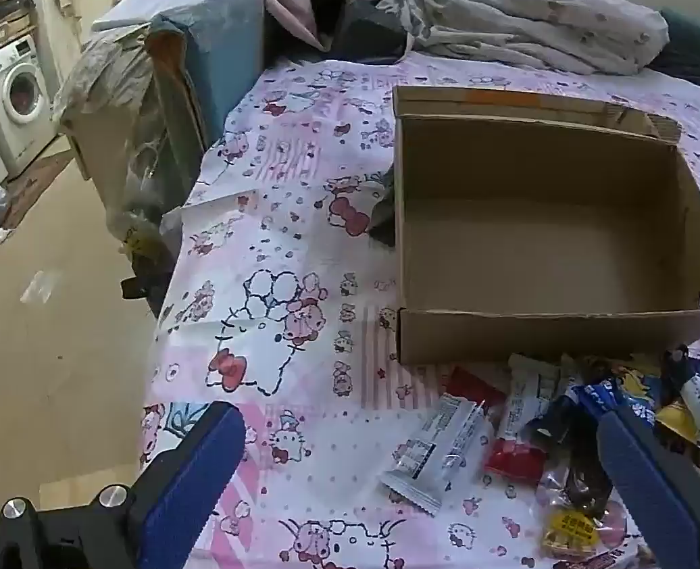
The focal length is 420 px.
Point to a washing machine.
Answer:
[16,92]

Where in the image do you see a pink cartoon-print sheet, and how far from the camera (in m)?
(296, 328), 0.348 m

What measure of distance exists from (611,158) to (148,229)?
2.317 ft

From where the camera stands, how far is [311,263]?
403mm

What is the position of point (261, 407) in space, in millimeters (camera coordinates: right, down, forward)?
(-67, 89, 293)

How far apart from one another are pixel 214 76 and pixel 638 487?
25.04 inches

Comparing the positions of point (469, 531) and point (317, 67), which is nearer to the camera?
point (469, 531)

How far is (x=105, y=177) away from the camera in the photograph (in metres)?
0.764

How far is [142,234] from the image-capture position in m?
0.702

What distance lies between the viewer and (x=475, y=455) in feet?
0.851

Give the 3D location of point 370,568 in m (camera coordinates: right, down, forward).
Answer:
(0.005, 0.168, 0.206)

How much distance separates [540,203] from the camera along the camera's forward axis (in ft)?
1.283

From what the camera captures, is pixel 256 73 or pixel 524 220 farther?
pixel 256 73

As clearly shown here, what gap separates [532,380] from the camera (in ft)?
0.920

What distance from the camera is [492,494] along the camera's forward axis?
0.236 meters

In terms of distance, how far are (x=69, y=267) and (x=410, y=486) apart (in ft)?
4.652

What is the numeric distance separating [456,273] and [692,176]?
24.6 cm

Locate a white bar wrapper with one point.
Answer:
(438,450)

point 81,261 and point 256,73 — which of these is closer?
point 256,73

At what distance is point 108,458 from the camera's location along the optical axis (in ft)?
2.514
